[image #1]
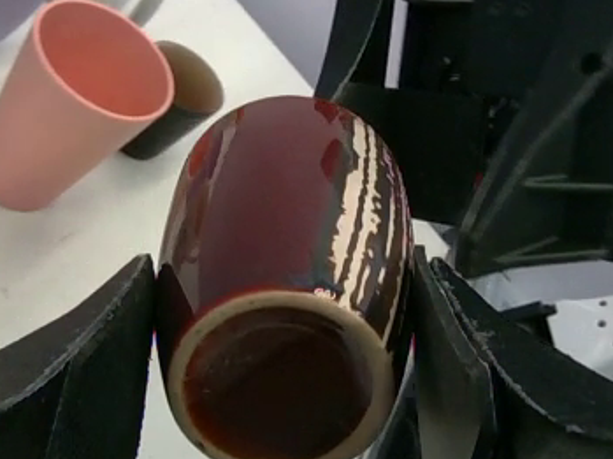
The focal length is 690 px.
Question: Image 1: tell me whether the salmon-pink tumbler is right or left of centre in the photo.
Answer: left

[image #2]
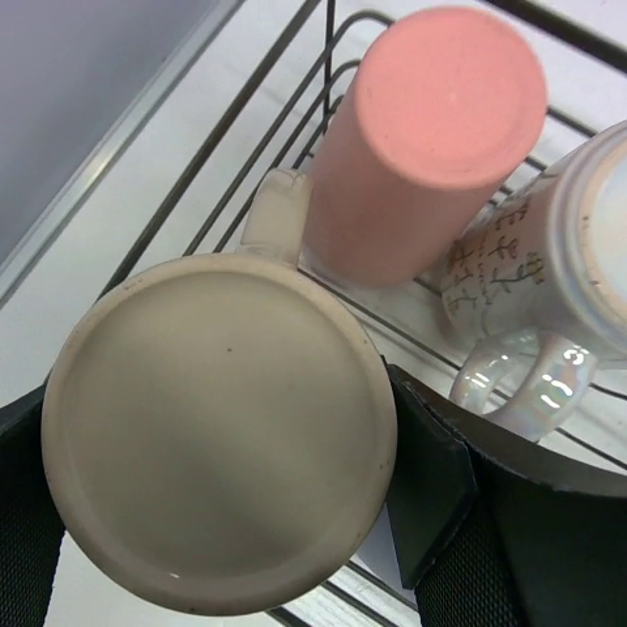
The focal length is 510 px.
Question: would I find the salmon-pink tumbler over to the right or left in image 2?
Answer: right

